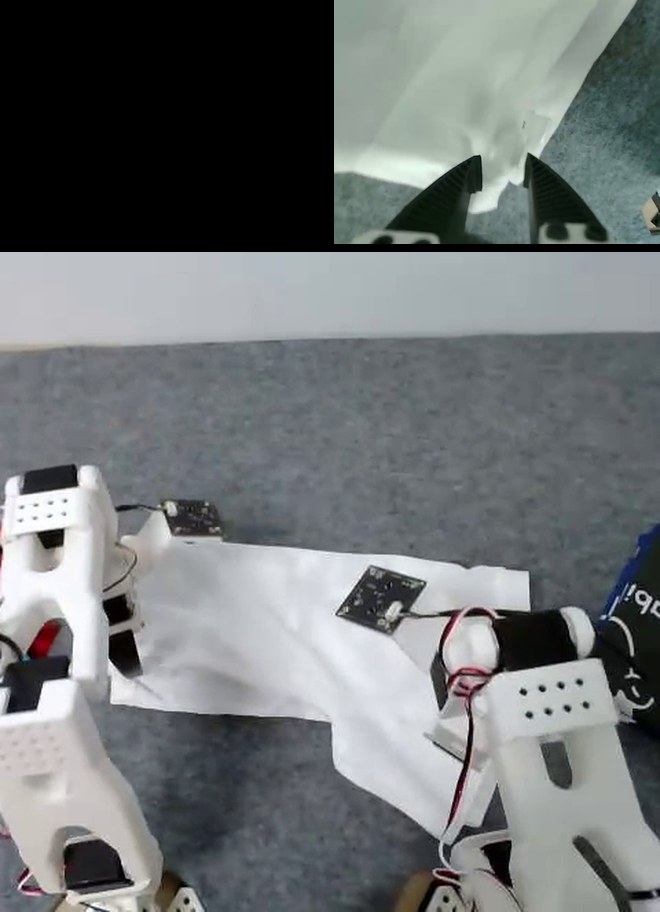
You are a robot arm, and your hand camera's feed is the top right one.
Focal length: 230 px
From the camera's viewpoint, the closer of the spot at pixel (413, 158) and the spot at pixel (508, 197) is the spot at pixel (413, 158).
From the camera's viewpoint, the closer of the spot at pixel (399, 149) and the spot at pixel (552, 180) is the spot at pixel (552, 180).
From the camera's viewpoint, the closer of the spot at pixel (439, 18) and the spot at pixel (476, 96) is the spot at pixel (439, 18).
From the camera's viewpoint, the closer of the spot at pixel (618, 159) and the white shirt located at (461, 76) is the white shirt located at (461, 76).
